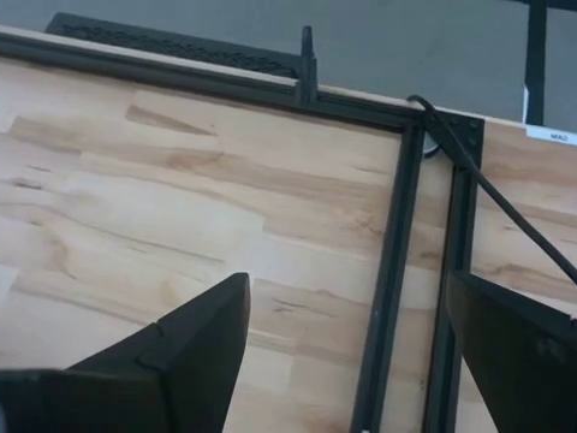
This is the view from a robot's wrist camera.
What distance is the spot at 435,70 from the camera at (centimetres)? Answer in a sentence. Seen from the camera, the spot at 435,70 lies at a depth of 150.4 centimetres.
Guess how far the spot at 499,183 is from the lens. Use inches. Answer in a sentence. The depth of the spot at 499,183 is 14.8 inches.
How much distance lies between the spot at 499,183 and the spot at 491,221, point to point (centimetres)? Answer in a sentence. A string stretched from the spot at 499,183 to the spot at 491,221 would measure 4.4 centimetres.
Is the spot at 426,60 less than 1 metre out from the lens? No
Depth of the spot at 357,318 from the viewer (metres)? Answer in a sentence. The camera is separated from the spot at 357,318 by 0.335 metres.
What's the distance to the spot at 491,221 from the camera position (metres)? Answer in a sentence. The spot at 491,221 lies at roughly 0.362 metres from the camera.
